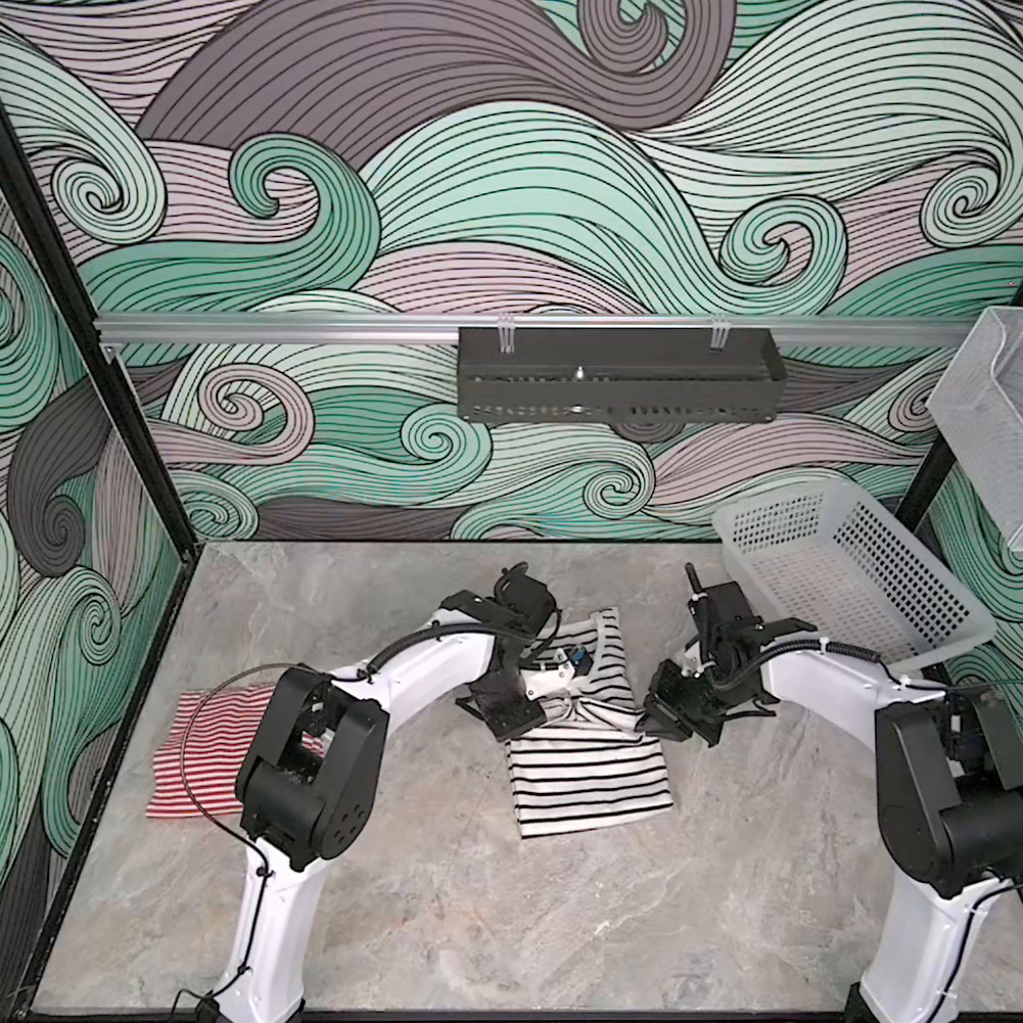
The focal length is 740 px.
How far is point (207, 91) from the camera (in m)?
0.784
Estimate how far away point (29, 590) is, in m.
0.877
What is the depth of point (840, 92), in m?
0.784
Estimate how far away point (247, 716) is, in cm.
98.8
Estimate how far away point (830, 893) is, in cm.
87.1
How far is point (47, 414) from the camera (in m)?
0.910
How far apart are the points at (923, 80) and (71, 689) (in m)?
1.206
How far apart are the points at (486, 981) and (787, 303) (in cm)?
90.0
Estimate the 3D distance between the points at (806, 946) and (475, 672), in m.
0.498
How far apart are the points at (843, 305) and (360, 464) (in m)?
0.715
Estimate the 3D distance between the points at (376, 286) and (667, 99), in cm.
39.5
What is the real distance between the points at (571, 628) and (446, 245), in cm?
54.9
